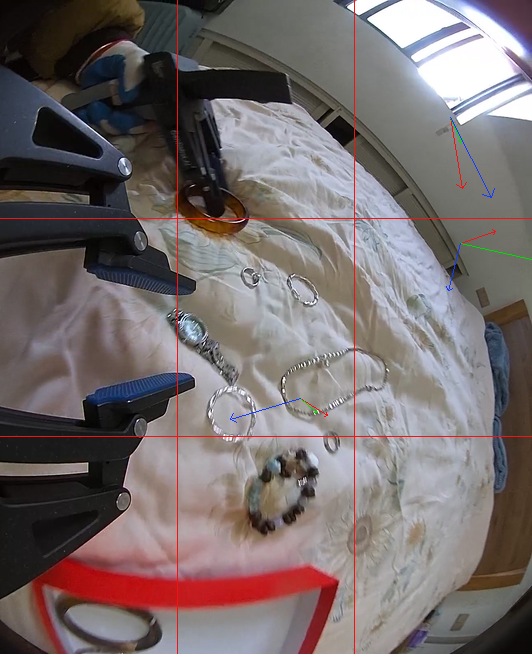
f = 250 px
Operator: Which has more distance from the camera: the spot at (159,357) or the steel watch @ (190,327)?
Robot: the steel watch @ (190,327)
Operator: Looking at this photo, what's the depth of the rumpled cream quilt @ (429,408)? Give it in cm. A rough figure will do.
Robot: 35 cm
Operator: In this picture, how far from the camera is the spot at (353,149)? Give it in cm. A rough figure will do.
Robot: 108 cm
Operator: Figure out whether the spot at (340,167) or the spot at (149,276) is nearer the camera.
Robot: the spot at (149,276)
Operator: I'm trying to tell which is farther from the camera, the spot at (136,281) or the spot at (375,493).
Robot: the spot at (375,493)
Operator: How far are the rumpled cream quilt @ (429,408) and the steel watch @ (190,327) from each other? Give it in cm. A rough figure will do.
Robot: 42 cm
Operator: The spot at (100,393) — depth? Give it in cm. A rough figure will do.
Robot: 7 cm
